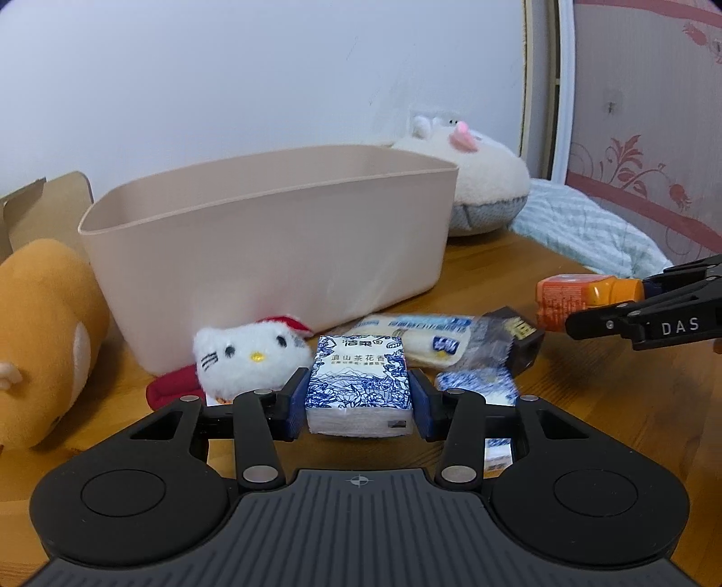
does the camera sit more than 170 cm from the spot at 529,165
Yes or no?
no
